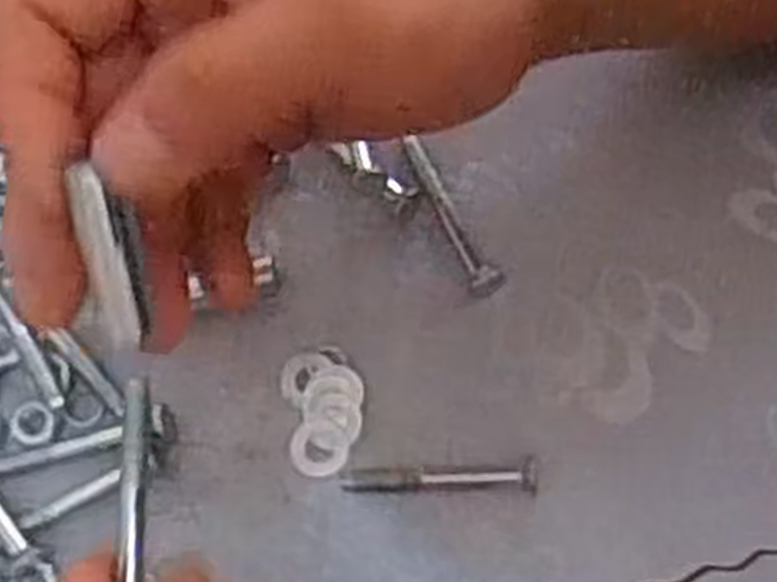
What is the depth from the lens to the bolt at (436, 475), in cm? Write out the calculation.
Edge pixels: (339, 478), (536, 475)
Actual size across the line of sight ≈ 5.6 cm
Size in the image = sqrt((536 - 339)^2 + (478 - 475)^2) = 197 px
Focal length ≈ 1220 px
Depth = focal length * actual size / size in the image = 1220 * 5.6 / 197 = 34.7 cm
